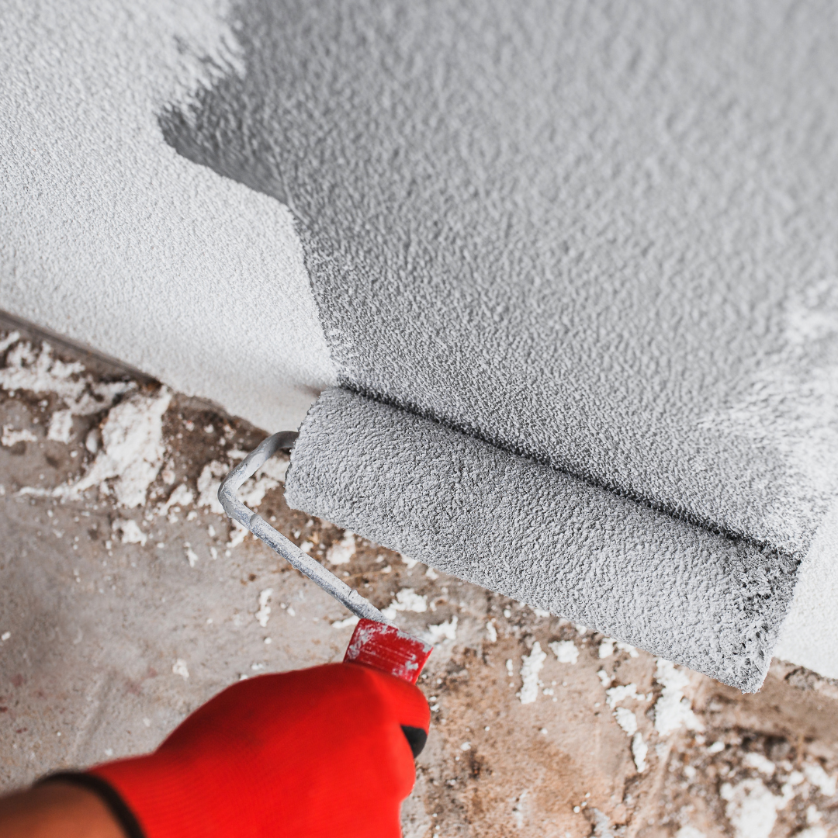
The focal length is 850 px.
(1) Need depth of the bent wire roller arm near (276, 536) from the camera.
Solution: about 41.0cm
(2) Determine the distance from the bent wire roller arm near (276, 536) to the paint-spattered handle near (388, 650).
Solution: about 7.6cm
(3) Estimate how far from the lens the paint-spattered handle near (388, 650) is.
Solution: about 39.6cm
